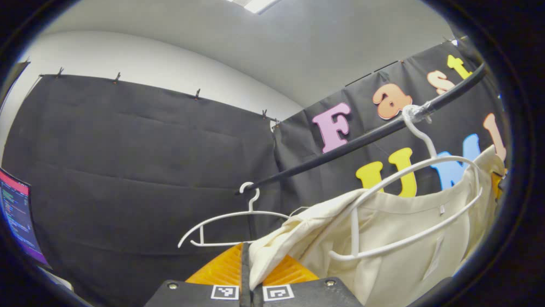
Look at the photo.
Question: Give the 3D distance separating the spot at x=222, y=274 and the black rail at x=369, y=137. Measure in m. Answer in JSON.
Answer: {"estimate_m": 0.29}

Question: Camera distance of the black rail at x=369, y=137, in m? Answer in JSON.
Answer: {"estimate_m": 0.26}

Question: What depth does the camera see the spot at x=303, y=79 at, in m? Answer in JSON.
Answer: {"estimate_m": 2.94}

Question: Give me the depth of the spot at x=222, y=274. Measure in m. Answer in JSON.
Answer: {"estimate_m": 0.08}

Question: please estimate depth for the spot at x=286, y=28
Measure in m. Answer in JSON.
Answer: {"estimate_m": 1.88}

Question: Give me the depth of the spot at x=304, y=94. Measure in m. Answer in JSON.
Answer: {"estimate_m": 3.31}

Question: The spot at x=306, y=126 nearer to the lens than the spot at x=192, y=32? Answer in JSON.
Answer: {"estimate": true}

